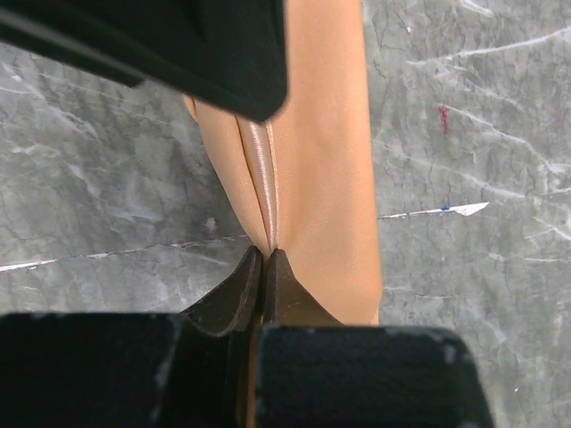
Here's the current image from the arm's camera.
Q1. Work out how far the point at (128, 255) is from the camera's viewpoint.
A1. 0.171 m

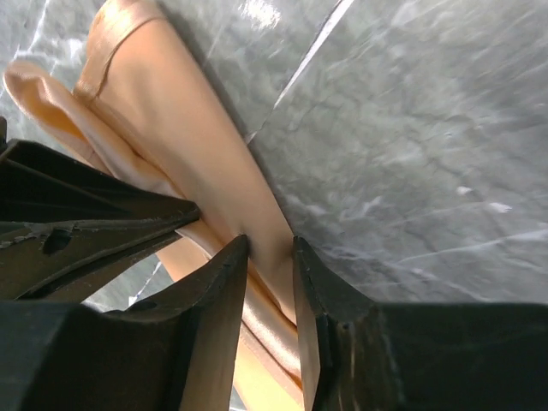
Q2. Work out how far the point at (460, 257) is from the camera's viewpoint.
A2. 0.116 m

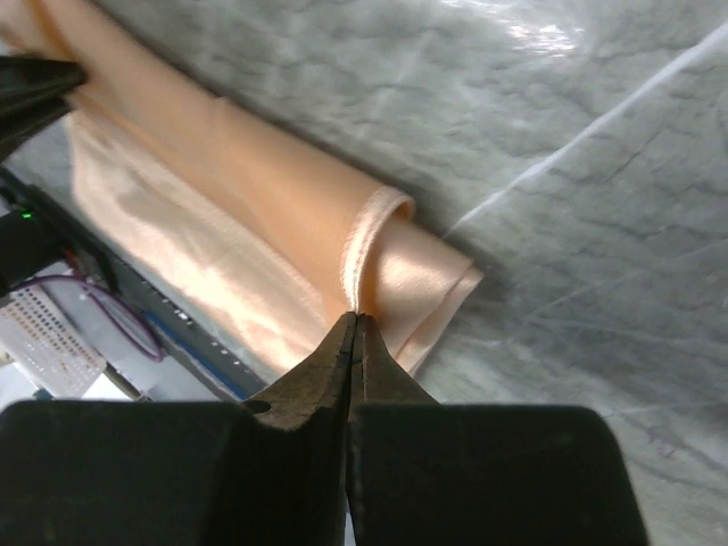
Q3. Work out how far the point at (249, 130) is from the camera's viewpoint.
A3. 0.152 m

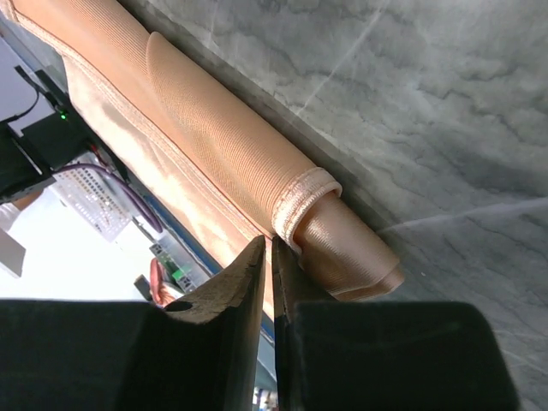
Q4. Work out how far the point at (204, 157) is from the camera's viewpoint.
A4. 0.126 m

